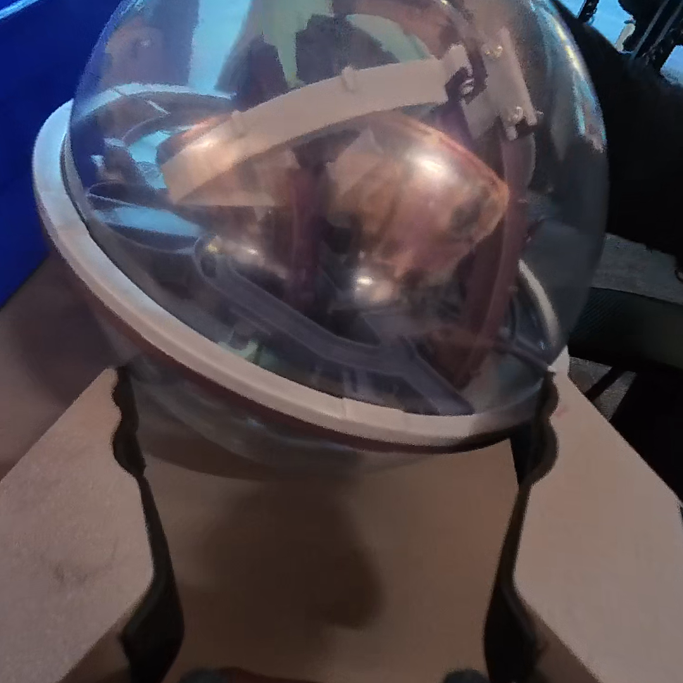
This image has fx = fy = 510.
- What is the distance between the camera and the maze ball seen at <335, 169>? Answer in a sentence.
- The distance from the camera to the maze ball seen at <335, 169> is 105 mm.
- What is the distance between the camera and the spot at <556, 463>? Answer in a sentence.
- The distance from the camera to the spot at <556, 463> is 91 mm.
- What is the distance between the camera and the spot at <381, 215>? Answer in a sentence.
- The distance from the camera to the spot at <381, 215> is 106 mm.
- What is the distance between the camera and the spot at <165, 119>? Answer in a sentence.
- The distance from the camera to the spot at <165, 119> is 111 mm.
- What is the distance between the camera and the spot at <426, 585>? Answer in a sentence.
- The distance from the camera to the spot at <426, 585> is 177 mm.
